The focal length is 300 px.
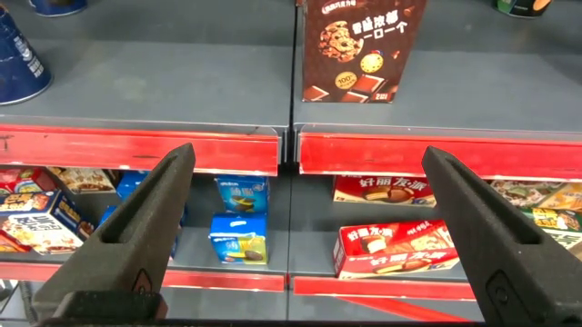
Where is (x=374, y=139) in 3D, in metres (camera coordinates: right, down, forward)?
(0.080, -0.021, 0.286)

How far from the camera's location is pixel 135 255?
0.244 ft

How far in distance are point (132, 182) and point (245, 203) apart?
21.6cm

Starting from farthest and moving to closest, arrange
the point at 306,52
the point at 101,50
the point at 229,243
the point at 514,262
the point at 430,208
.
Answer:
the point at 430,208 → the point at 229,243 → the point at 101,50 → the point at 306,52 → the point at 514,262

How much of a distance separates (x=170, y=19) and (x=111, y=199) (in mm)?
417

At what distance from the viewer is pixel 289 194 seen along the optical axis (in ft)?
2.297

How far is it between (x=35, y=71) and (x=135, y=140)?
130 millimetres

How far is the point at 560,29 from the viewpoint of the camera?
0.412 meters

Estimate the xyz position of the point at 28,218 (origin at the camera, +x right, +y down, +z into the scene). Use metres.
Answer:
(-0.434, 0.094, 0.490)

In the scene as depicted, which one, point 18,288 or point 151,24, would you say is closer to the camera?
point 151,24

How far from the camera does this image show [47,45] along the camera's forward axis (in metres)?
0.358

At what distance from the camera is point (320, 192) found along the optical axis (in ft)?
2.316

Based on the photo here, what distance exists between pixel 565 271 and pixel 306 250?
57.4cm

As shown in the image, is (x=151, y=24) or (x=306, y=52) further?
(x=151, y=24)

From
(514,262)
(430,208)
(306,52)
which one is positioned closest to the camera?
(514,262)

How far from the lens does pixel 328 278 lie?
586 millimetres

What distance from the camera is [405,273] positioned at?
0.583 metres

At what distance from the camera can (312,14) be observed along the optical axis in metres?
0.238

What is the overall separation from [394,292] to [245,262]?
12.03 inches

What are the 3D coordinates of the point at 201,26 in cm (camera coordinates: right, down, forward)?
(-11.9, -18.0, 39.7)

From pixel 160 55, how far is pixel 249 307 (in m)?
0.614

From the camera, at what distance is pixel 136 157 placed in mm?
288

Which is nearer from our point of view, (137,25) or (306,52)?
(306,52)
